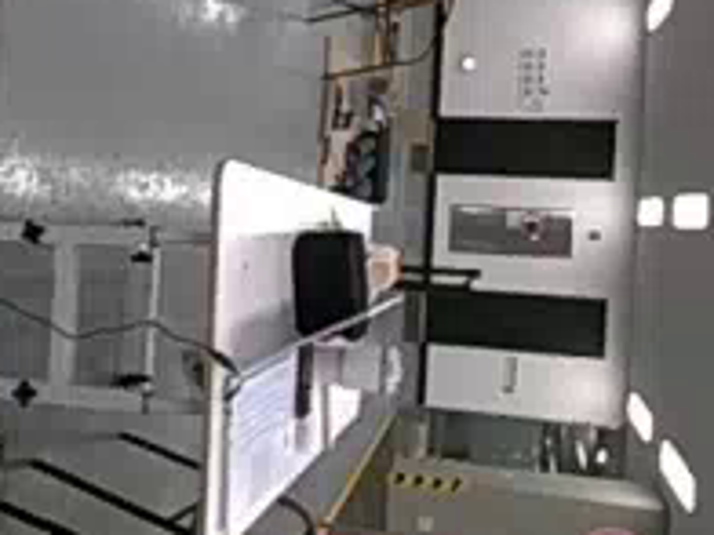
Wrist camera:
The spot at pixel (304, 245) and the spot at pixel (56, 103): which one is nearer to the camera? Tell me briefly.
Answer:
The spot at pixel (304, 245) is closer to the camera.
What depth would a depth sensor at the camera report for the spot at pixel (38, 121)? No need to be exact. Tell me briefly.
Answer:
Roughly 1.9 m from the viewpoint.
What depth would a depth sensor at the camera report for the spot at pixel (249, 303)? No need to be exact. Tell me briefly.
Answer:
I'd estimate 1.3 m.
